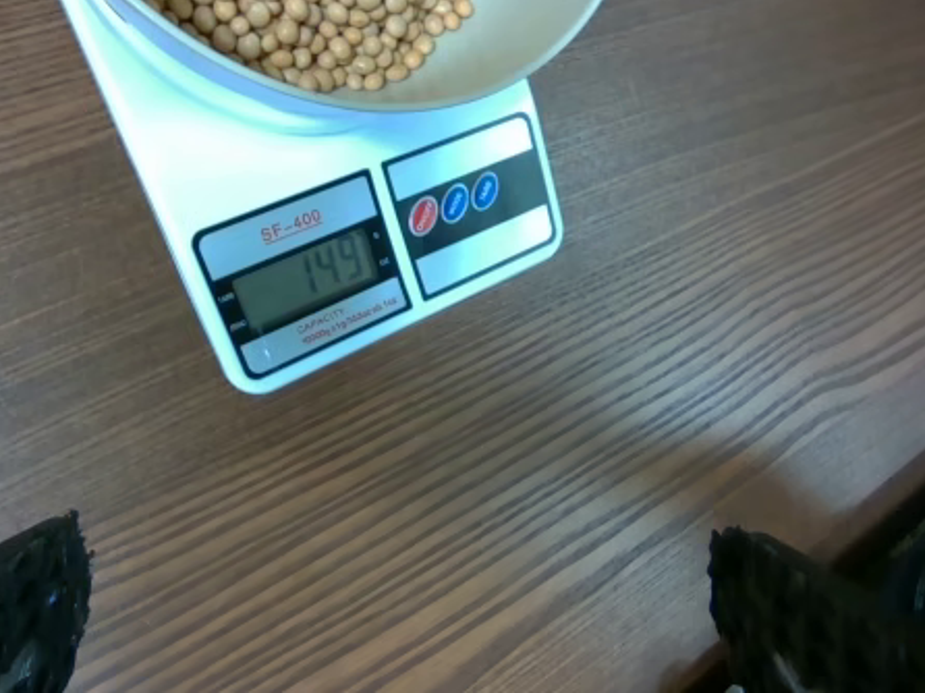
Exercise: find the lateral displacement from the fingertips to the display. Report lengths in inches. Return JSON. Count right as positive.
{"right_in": -1.7}
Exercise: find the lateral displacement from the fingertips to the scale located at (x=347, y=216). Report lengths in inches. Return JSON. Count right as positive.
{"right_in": -1.0}
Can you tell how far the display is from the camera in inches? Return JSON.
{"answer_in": 9.4}
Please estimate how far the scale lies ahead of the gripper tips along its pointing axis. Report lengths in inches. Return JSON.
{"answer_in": 6.5}
